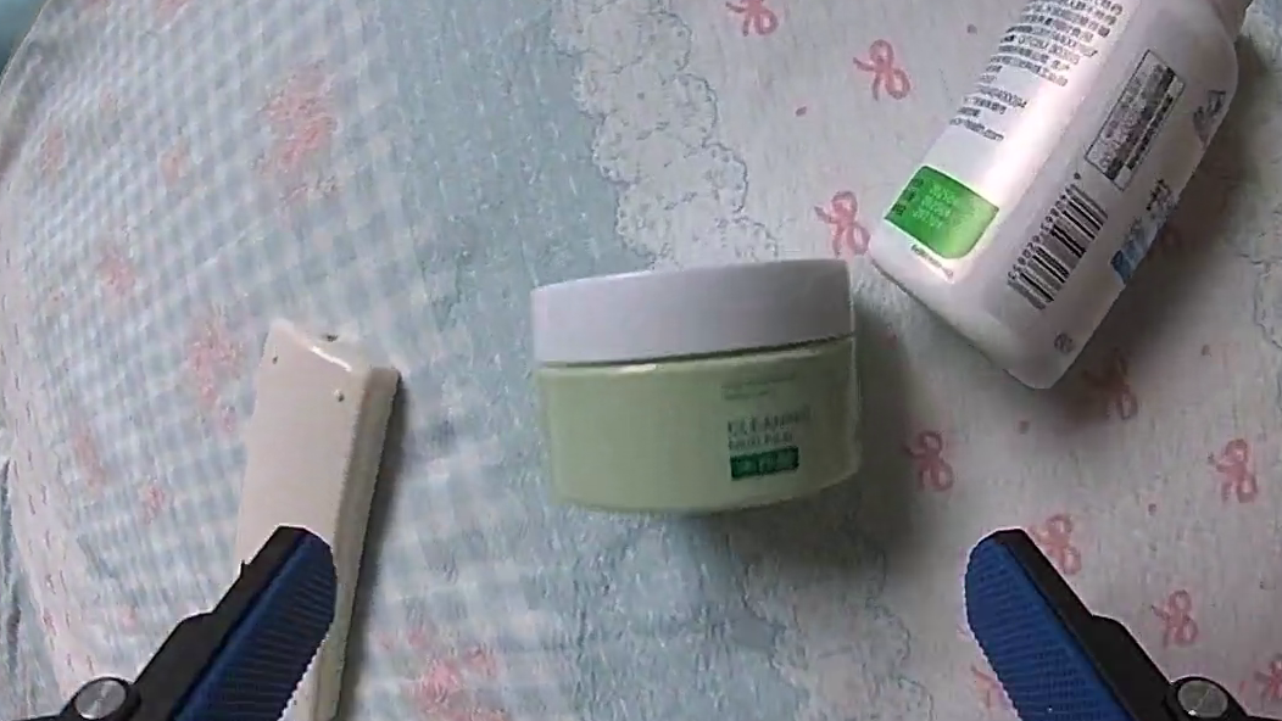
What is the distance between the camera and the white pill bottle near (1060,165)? 11.5 centimetres
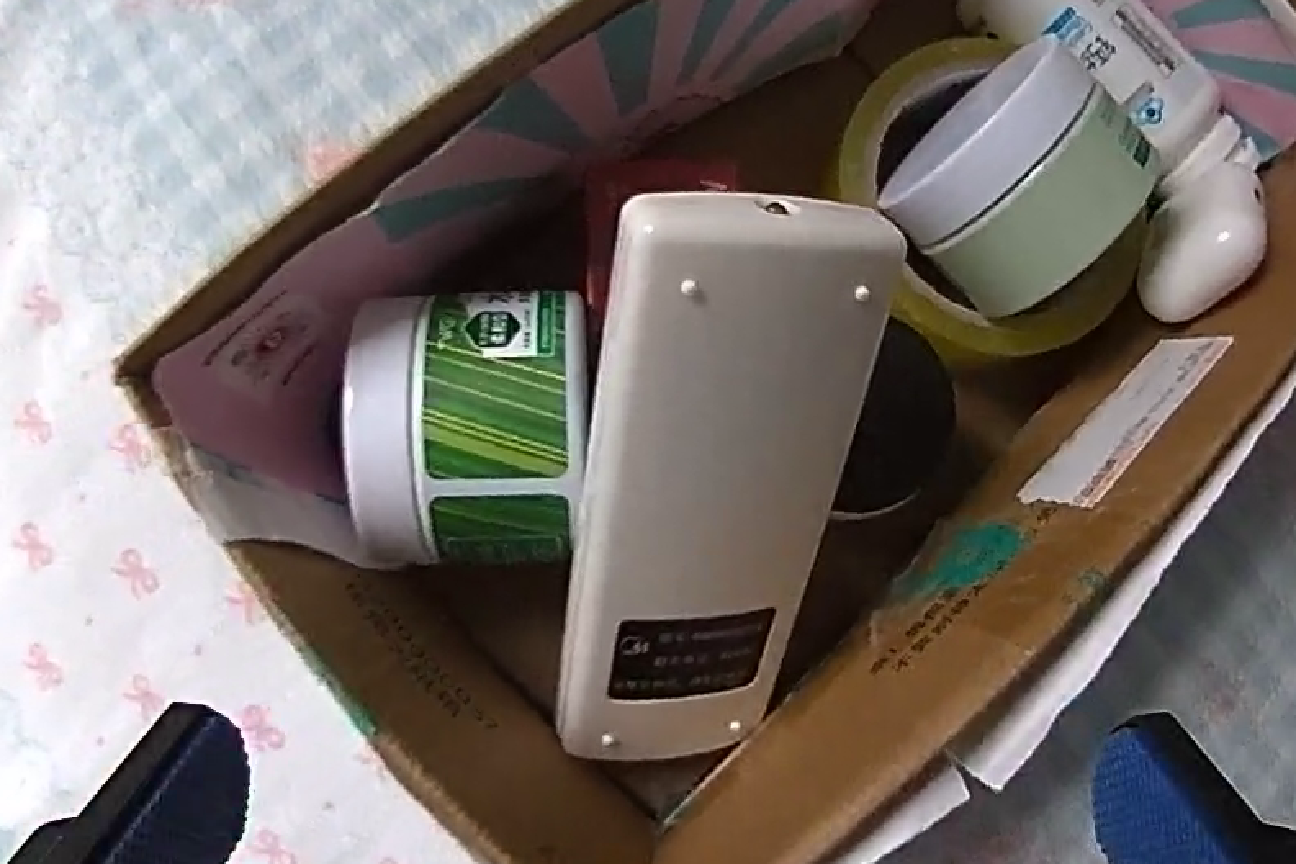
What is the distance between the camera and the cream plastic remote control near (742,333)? 19.2 centimetres
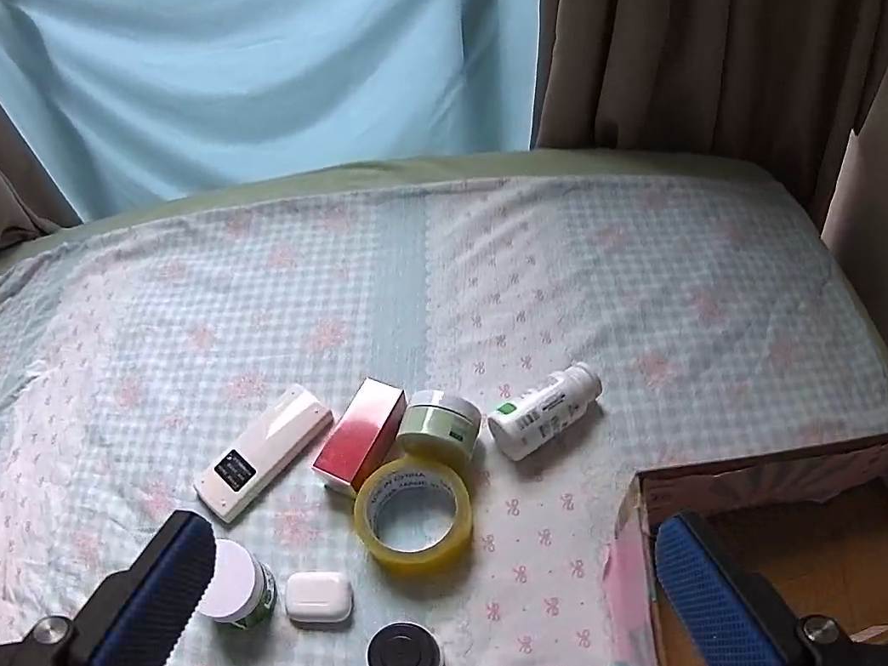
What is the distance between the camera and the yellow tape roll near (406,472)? 44.8 centimetres
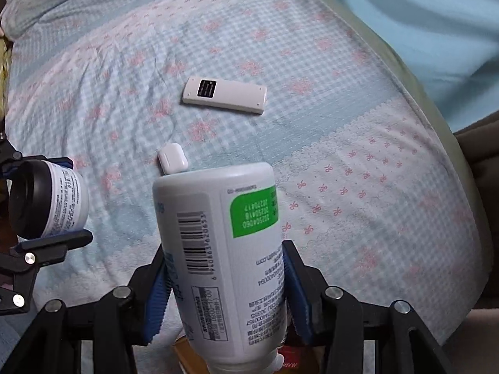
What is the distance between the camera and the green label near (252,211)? 7.8 centimetres
